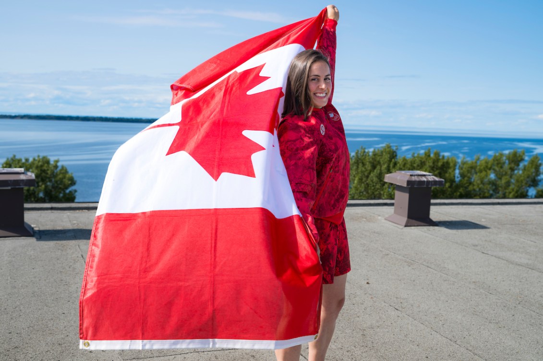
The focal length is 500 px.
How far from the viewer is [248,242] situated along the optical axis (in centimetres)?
238

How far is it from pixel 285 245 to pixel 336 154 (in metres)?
0.59

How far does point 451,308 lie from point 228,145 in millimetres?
3192

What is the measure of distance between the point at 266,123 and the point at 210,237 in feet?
2.14

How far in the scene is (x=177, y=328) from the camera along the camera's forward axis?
7.64 ft

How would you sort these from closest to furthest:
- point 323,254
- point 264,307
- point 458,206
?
point 264,307 < point 323,254 < point 458,206

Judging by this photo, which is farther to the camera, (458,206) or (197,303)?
(458,206)

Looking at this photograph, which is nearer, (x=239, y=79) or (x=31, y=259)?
(x=239, y=79)

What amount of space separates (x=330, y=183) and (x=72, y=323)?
2.62m

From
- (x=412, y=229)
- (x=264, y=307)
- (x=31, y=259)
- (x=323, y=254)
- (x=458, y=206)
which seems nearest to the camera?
(x=264, y=307)

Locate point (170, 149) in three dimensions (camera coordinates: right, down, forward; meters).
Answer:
(-0.54, -0.16, 2.66)

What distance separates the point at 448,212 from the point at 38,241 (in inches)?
286

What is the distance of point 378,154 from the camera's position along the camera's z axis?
15.0 metres

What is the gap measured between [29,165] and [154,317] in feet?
37.6

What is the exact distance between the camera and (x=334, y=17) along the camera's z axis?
3.35 meters

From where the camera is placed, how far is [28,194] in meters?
11.9

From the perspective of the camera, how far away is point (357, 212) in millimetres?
9352

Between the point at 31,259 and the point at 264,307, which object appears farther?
the point at 31,259

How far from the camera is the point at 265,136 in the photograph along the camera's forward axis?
254 centimetres

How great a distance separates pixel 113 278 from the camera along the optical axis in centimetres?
237

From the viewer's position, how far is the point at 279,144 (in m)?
2.60

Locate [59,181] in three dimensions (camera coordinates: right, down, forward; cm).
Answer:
(-522, 4, 1230)

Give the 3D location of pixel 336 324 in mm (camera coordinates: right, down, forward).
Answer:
(561, 1238, 4301)
